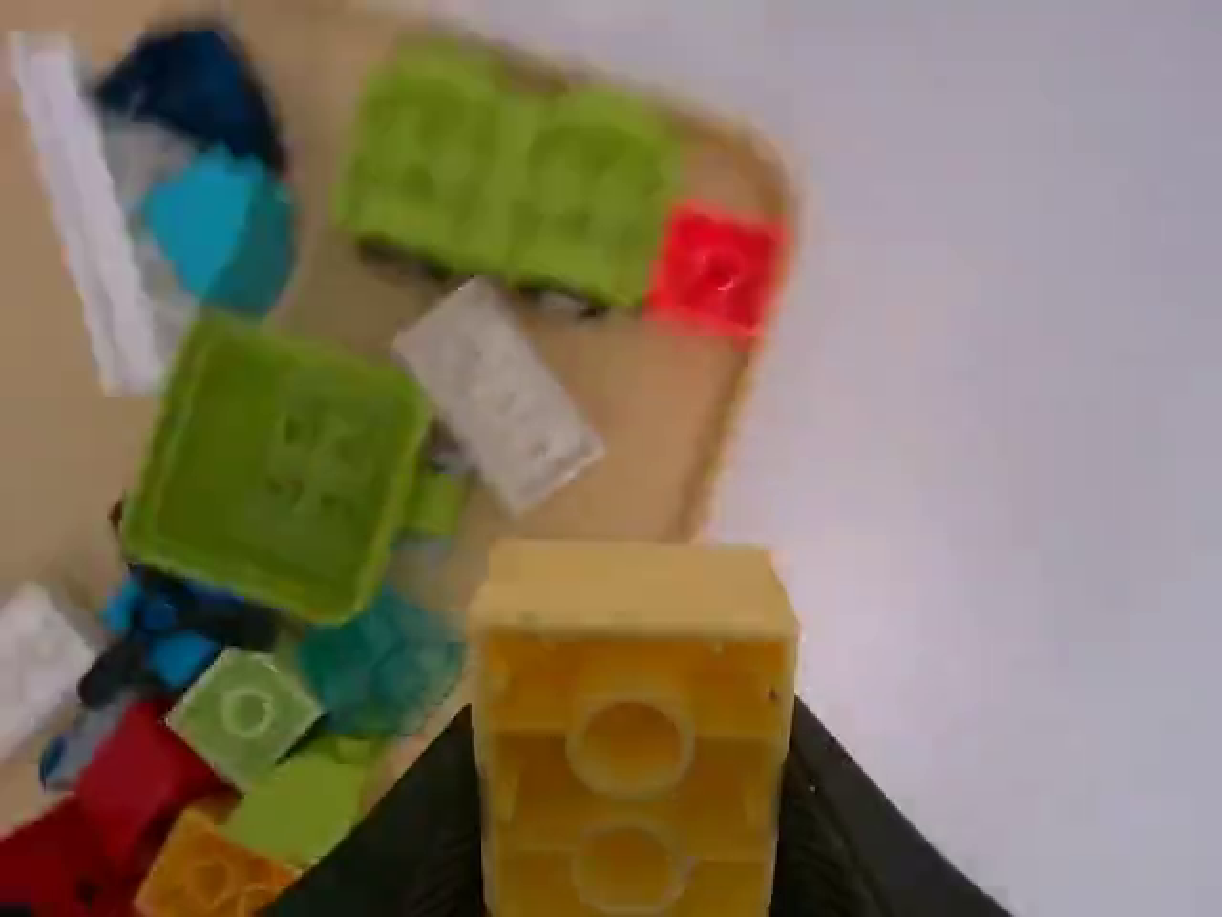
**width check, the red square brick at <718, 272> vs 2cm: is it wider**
yes

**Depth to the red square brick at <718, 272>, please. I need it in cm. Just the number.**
21

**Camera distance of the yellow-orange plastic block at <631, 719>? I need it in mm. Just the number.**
75

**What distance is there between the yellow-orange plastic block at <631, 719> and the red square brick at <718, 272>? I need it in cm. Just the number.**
16

